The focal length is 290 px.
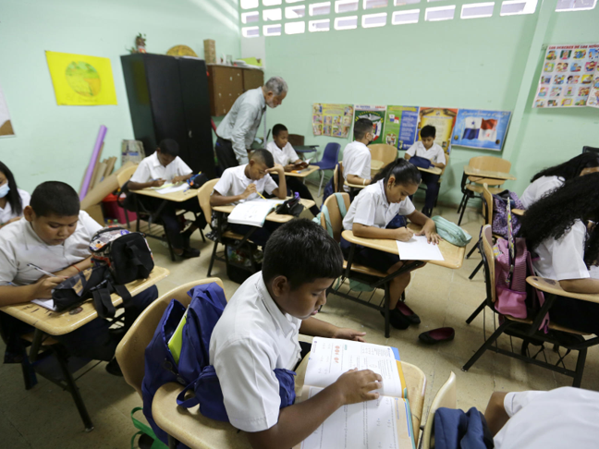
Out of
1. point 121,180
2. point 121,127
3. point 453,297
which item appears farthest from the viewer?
point 121,127

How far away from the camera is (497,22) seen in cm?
398

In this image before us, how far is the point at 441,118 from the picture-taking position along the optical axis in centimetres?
461

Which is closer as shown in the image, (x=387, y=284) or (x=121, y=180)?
(x=387, y=284)

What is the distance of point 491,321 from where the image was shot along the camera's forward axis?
2321 millimetres

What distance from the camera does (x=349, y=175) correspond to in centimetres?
338

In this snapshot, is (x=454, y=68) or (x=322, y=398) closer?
(x=322, y=398)

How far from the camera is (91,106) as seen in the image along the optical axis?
369cm

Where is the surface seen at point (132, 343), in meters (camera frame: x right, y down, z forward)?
(-0.54, 0.38, 0.94)

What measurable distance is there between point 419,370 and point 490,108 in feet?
15.3

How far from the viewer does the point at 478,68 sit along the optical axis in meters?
4.24

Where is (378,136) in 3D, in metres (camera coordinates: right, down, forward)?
(1.39, -1.56, 5.18)

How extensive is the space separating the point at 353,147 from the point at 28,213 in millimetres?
2902

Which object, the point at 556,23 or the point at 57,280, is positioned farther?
the point at 556,23

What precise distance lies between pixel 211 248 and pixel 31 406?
2.04m

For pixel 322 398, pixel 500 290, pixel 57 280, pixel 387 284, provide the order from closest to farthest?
pixel 322 398, pixel 57 280, pixel 500 290, pixel 387 284

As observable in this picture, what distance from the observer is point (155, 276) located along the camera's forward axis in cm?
142

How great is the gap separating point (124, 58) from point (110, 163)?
4.64 ft

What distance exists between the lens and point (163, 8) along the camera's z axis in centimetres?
428

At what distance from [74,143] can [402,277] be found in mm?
4103

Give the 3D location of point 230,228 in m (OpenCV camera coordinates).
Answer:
(-0.61, 0.04, 2.58)

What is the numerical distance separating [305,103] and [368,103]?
126 cm

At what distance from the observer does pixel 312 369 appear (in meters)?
0.92
